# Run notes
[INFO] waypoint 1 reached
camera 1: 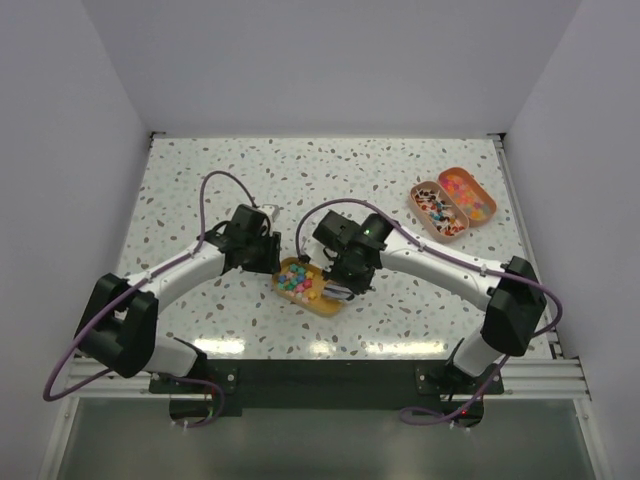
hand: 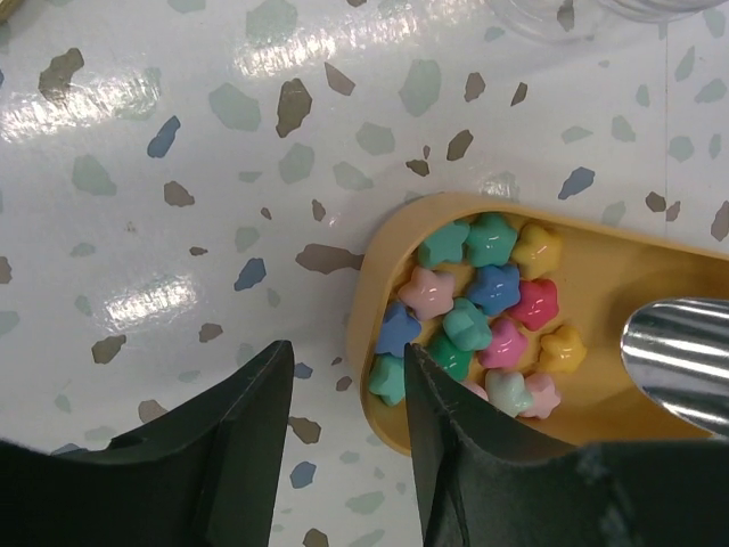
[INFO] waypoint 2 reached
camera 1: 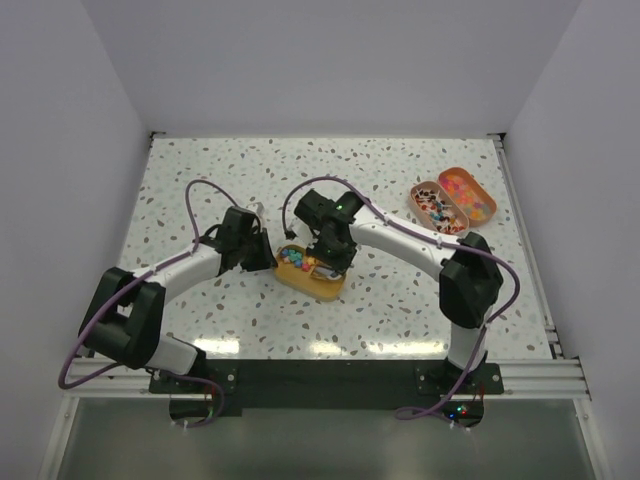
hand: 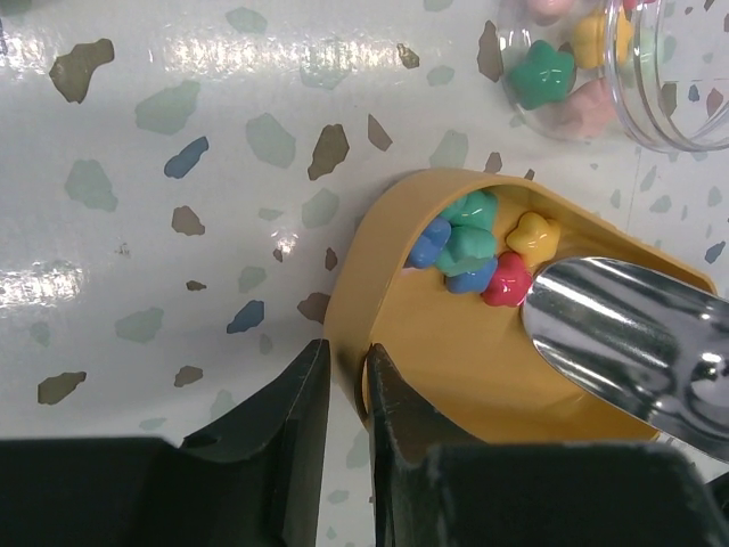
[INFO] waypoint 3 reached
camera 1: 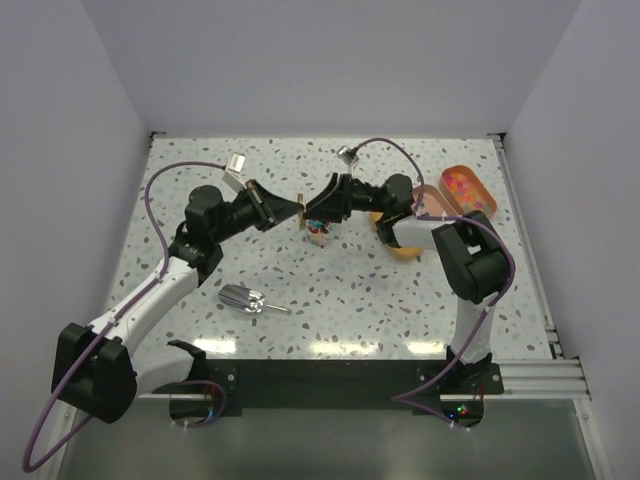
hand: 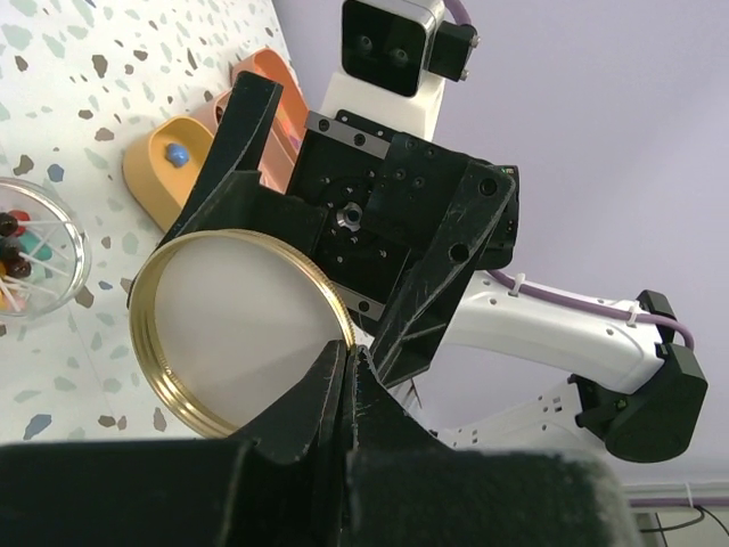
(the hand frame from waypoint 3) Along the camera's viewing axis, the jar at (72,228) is 341 mm out.
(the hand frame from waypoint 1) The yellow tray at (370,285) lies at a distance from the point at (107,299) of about 99 mm.
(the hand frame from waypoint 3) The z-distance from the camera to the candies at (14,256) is 271 mm.
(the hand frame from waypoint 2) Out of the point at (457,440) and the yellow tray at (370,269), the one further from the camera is the yellow tray at (370,269).
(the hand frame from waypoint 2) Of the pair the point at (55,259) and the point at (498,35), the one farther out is the point at (498,35).
